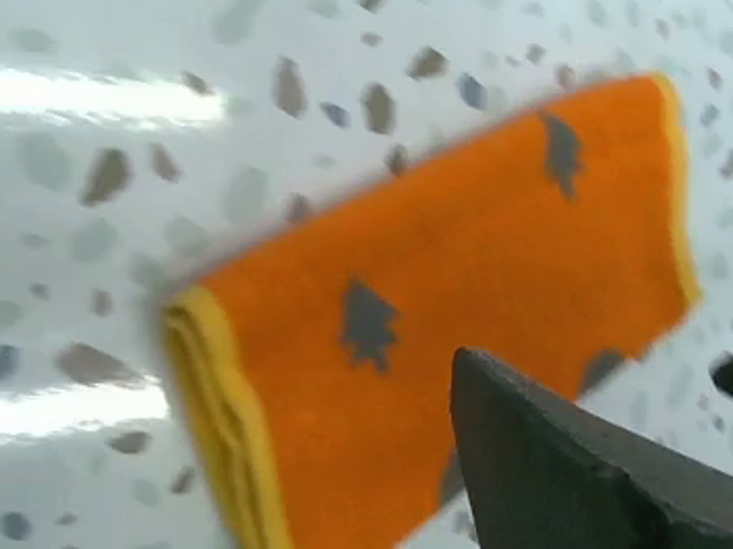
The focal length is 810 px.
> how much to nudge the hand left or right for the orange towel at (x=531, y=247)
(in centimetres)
It comes to 12.2 centimetres to the right.
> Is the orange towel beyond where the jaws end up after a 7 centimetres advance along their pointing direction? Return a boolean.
True
